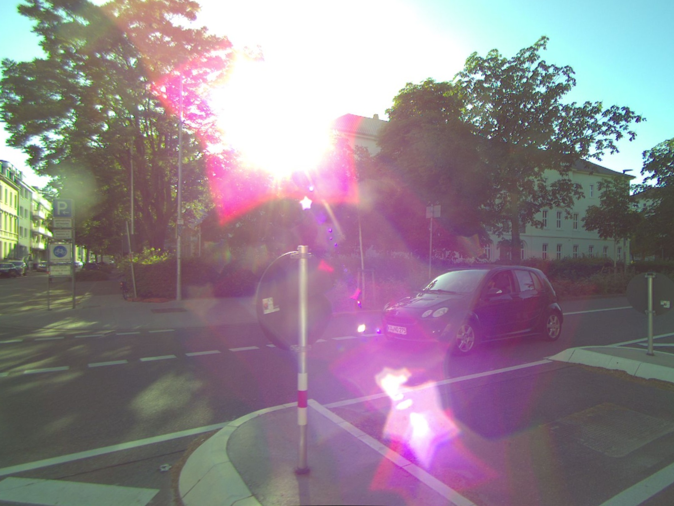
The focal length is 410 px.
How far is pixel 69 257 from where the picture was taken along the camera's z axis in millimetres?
13864

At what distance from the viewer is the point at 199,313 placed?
11.5 metres

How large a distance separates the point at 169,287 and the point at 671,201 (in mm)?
30039

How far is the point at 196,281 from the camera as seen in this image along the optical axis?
1594 cm

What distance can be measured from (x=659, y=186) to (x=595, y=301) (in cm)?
1559

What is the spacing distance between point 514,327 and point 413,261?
1437 centimetres

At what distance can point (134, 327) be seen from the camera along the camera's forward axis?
933 centimetres

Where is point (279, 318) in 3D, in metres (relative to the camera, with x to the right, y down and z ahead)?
(-1.47, 1.61, 10.64)

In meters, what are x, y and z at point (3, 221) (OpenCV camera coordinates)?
(-45.17, -4.11, 56.73)

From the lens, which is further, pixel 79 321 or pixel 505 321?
pixel 79 321

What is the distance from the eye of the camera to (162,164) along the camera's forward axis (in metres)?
18.5

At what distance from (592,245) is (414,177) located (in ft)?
141

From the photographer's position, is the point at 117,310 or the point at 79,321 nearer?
the point at 79,321

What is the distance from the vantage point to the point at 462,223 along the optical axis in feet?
92.8

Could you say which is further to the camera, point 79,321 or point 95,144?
point 95,144

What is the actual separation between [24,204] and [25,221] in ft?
8.58

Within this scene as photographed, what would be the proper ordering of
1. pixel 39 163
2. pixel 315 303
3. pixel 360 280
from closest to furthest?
pixel 315 303, pixel 360 280, pixel 39 163

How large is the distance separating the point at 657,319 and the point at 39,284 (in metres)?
29.6

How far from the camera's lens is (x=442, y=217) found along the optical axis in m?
24.3

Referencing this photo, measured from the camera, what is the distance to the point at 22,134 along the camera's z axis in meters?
17.2

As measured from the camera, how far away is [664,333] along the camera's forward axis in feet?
26.8

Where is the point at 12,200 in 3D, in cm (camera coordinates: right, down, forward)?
(-4734, -742, 6114)

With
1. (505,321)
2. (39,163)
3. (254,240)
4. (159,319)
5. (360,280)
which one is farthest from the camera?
(254,240)
